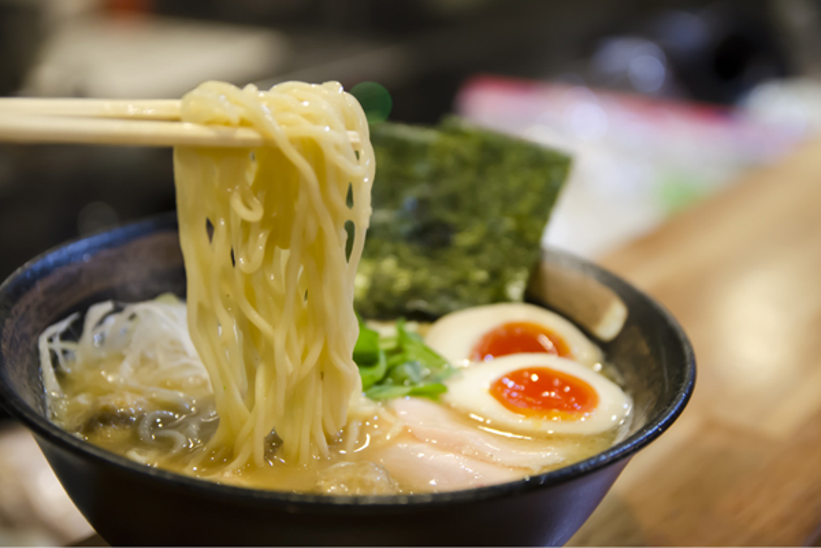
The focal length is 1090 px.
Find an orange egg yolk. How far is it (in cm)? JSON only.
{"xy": [543, 392], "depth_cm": 30.1}
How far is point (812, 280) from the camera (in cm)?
41.1
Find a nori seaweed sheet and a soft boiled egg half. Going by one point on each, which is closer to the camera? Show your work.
Nori seaweed sheet: pixel (454, 219), depth ≈ 37.8 cm
Soft boiled egg half: pixel (538, 396), depth ≈ 30.0 cm
Comparison: 30.0 < 37.8
Closer to the camera: soft boiled egg half
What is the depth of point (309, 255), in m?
0.262
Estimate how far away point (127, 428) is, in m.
0.279
